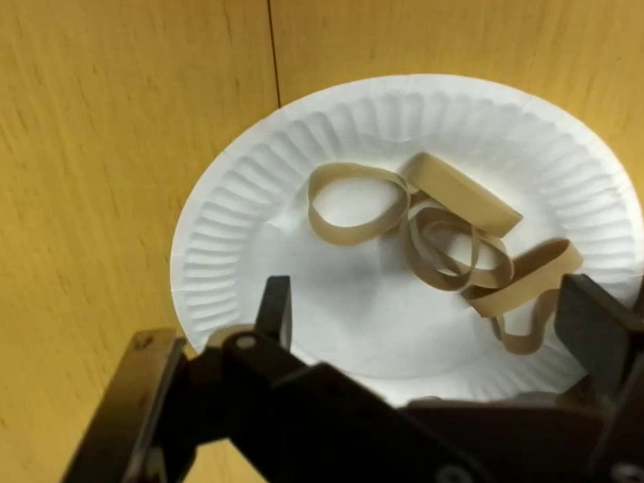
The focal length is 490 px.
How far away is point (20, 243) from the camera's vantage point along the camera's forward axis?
255 millimetres

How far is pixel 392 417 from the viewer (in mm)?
83

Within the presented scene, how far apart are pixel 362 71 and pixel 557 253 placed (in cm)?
12.4

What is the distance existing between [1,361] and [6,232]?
0.334 ft

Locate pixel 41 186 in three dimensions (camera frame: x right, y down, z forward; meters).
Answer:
(-0.131, -0.026, 0.236)

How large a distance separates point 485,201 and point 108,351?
23.1cm

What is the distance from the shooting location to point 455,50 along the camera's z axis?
190 mm

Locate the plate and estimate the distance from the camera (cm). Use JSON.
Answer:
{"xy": [215, 255], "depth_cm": 24.3}

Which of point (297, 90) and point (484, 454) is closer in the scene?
point (484, 454)

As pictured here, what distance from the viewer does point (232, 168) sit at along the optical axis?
0.706ft

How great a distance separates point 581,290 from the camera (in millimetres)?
144

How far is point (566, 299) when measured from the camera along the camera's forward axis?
6.03 inches

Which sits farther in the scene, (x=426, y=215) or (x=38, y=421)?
(x=38, y=421)

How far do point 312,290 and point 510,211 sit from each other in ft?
0.349

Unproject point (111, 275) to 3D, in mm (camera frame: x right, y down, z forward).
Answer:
(-111, 18, 263)

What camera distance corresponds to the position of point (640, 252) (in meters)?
0.224

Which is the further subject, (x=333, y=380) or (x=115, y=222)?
(x=115, y=222)

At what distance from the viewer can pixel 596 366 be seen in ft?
0.444
